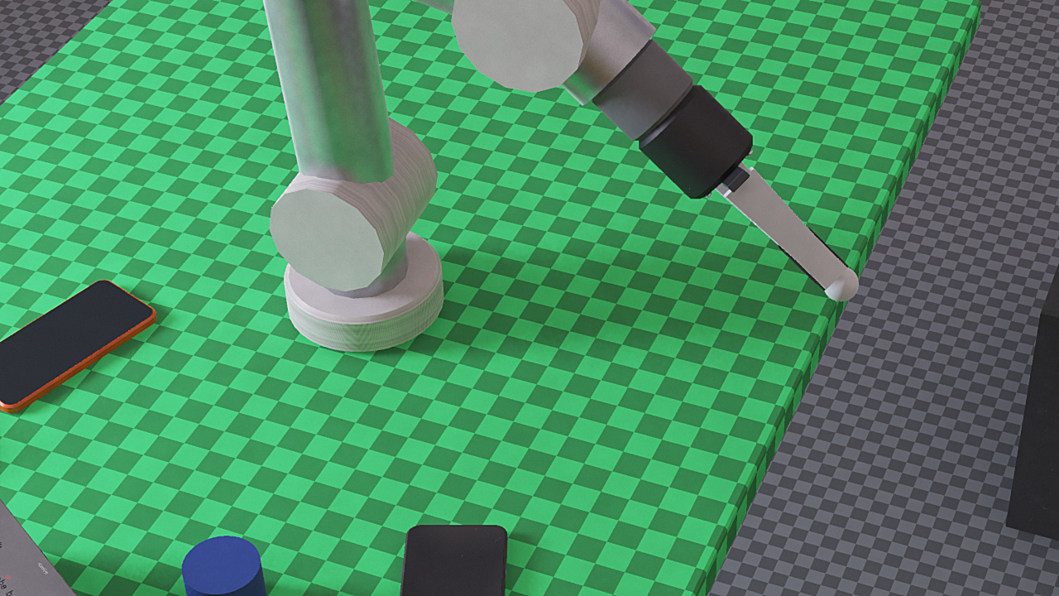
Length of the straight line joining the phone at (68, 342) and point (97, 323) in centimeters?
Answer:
3 cm.
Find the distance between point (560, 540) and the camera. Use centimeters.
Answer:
138 cm.
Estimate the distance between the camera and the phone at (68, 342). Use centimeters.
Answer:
154 cm.
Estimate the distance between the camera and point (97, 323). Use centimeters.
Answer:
156 cm.
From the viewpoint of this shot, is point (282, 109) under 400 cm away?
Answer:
Yes.
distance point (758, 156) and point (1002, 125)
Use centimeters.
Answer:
159 cm.
